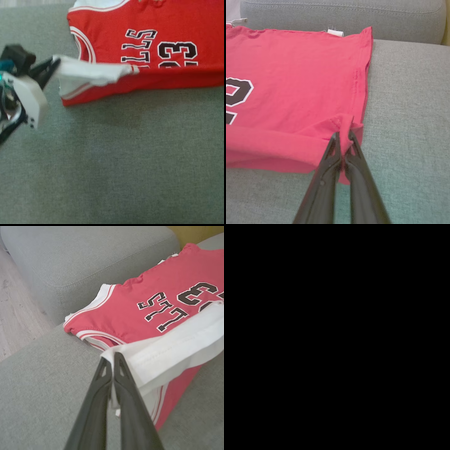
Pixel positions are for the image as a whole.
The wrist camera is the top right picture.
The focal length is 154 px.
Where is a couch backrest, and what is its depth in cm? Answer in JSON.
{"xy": [341, 15], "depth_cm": 35.4}
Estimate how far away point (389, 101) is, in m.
0.182
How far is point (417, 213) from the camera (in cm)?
13.2
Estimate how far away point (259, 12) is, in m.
0.379
